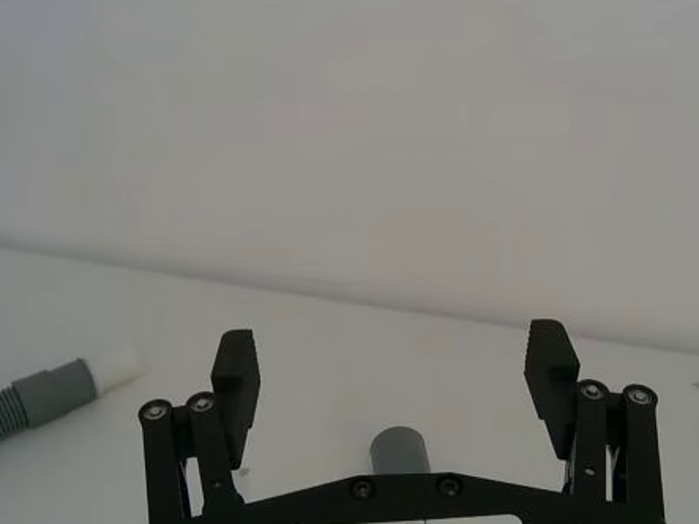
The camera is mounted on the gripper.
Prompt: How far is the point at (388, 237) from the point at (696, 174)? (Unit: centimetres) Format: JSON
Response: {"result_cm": 19.2}

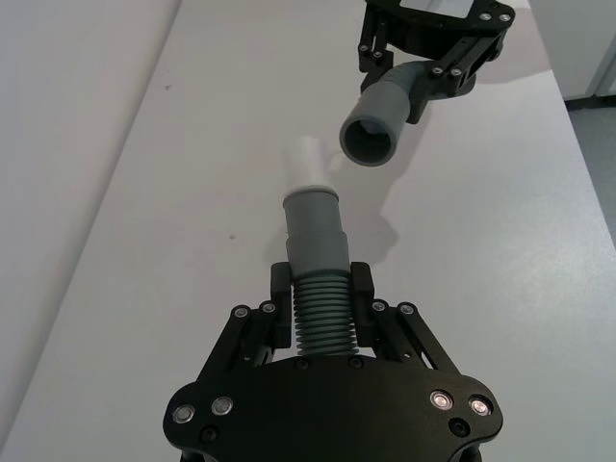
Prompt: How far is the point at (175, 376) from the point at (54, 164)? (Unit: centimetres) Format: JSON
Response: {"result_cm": 27.5}

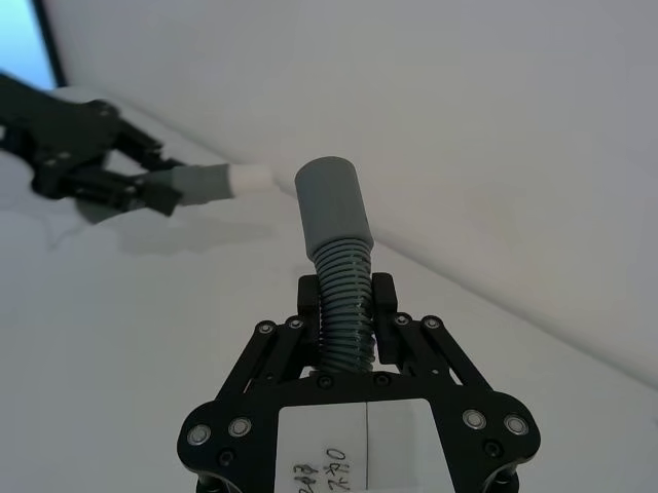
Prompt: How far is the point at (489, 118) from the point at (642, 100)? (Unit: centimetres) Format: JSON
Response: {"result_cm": 9.4}

